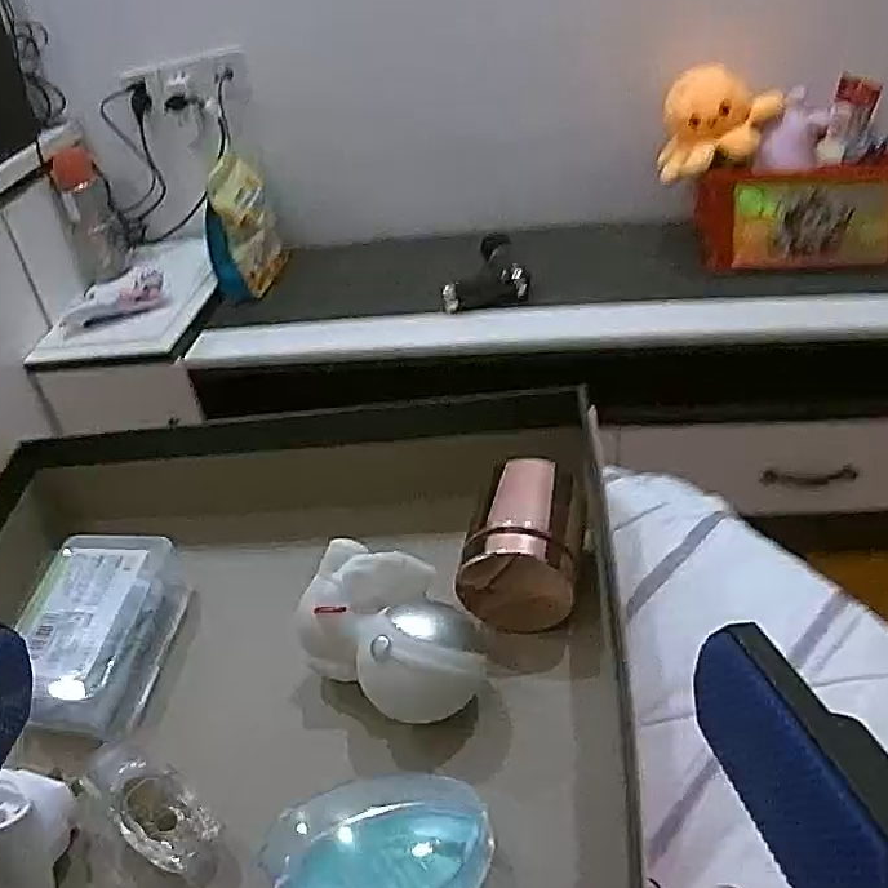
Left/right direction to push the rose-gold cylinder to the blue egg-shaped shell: left.
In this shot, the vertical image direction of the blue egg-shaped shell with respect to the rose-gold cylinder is down.
